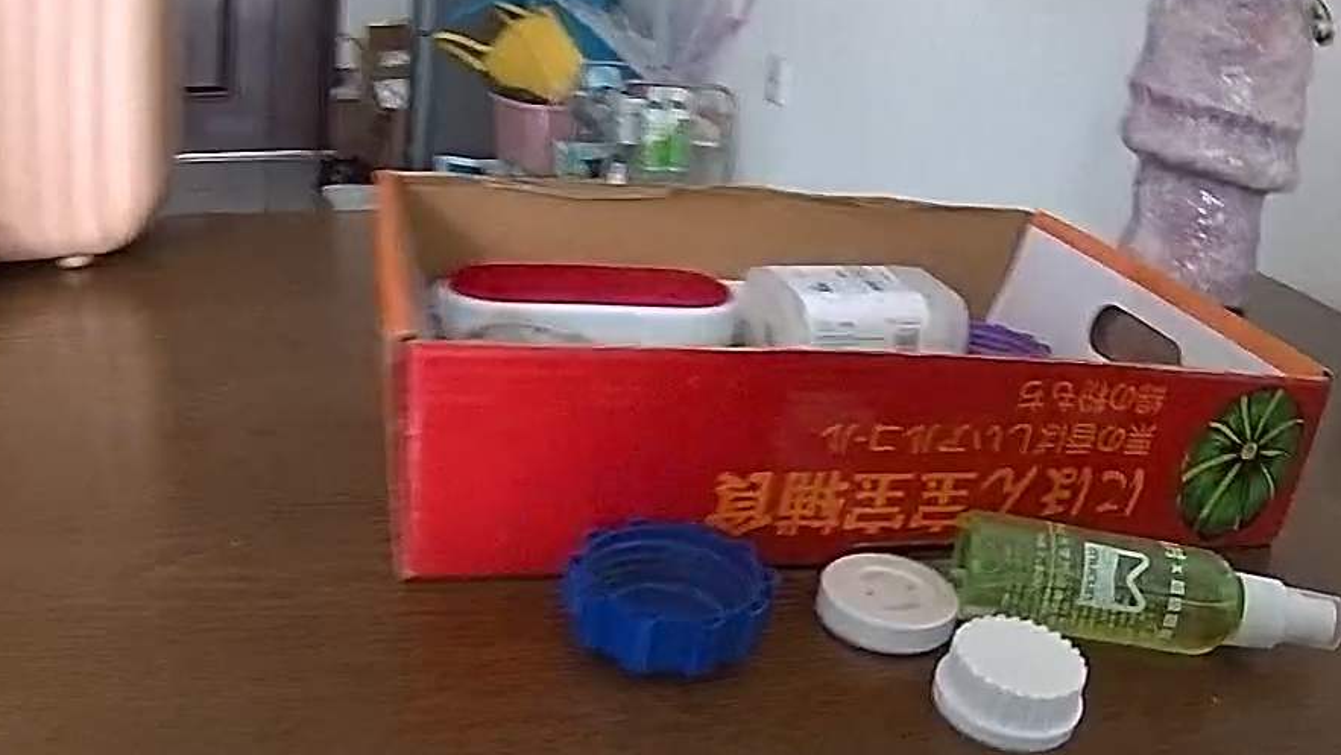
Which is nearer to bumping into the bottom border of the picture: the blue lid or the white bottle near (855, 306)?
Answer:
the blue lid
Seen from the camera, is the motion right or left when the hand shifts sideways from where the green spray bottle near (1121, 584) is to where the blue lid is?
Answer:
left
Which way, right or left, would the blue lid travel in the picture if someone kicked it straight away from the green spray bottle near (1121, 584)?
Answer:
left
